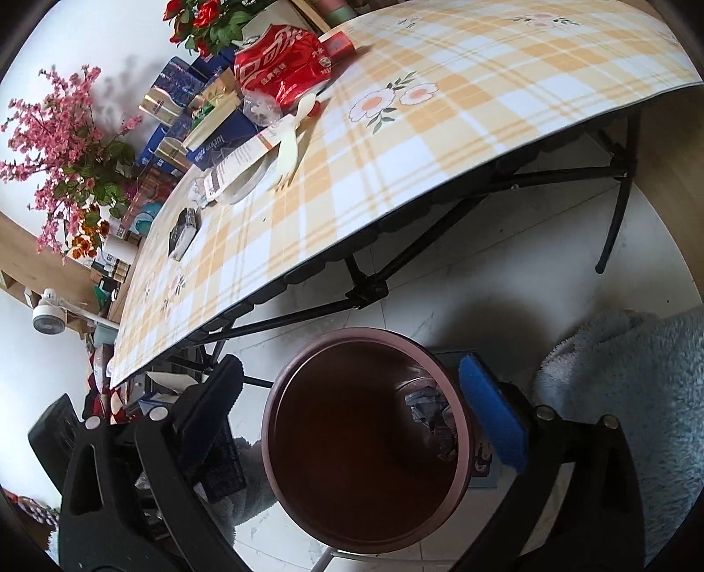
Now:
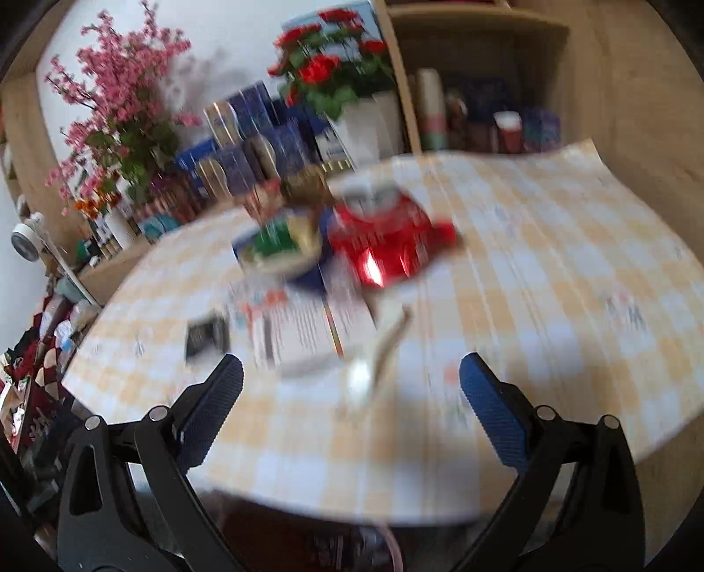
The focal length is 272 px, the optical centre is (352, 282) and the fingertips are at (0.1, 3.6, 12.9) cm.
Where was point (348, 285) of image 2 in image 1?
[265, 106]
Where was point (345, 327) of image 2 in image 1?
[271, 131]
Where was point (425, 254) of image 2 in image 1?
[329, 61]
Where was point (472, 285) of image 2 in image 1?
[379, 59]
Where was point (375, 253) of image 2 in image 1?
[285, 80]
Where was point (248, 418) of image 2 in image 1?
[212, 252]
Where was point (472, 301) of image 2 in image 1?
[381, 66]
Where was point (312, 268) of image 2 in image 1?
[232, 111]
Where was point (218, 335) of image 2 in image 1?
[189, 219]
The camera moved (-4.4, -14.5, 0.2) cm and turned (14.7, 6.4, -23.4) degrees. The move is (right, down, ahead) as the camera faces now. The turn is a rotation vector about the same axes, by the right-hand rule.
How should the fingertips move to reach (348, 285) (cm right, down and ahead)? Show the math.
Match in image 1: (265, 106)
Lens distortion: too large to triangulate
Depth ≈ 24.9 cm
Right of the camera = (x − centre x) × depth ÷ focal length = (348 − 352) × 24.9 ÷ 272 = -0.4 cm
Down from the camera = (y − centre y) × depth ÷ focal length = (285 − 282) × 24.9 ÷ 272 = 0.3 cm
Offset = (right, down, depth) − fingertips = (-0.4, 0.3, 24.9) − (0.1, 3.6, 12.9) = (-0.5, -3.3, 12.0) cm
Would closing now pinch that exact spot? no
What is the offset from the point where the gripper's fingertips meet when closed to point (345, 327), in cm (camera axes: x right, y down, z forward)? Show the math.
Match in image 1: (271, 131)
Lens distortion: too large to triangulate
Depth ≈ 23.7 cm
Right of the camera = (x − centre x) × depth ÷ focal length = (345 − 352) × 23.7 ÷ 272 = -0.6 cm
Down from the camera = (y − centre y) × depth ÷ focal length = (327 − 282) × 23.7 ÷ 272 = 3.9 cm
Offset = (right, down, depth) − fingertips = (-0.6, 3.9, 23.7) − (0.1, 3.6, 12.9) = (-0.7, 0.3, 10.8) cm
Would closing now pinch that exact spot? no
